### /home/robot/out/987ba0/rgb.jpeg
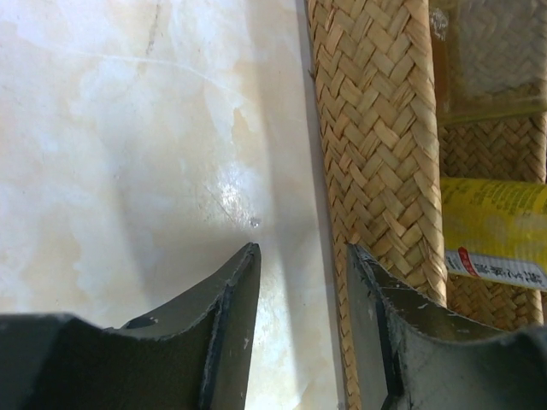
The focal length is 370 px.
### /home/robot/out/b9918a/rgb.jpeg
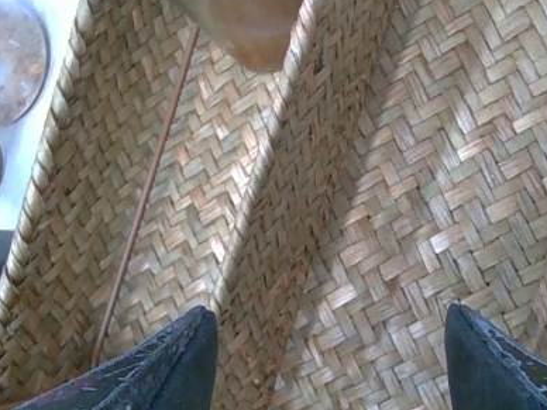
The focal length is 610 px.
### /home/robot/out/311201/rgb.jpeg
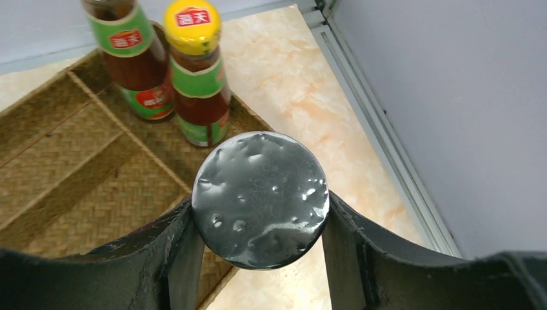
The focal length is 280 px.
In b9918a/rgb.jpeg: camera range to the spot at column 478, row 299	201mm
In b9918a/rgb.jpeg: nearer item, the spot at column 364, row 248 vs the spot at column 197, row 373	the spot at column 197, row 373
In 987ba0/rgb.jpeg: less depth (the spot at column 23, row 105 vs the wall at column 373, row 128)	the spot at column 23, row 105
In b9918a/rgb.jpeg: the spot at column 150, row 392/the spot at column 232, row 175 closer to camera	the spot at column 150, row 392
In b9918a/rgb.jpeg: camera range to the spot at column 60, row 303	247mm
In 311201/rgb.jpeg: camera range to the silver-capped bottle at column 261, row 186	111mm
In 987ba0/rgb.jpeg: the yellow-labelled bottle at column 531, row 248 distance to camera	116mm
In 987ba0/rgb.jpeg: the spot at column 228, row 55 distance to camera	145mm
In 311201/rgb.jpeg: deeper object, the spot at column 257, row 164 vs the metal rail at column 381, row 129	the metal rail at column 381, row 129
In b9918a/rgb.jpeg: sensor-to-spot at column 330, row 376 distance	224mm
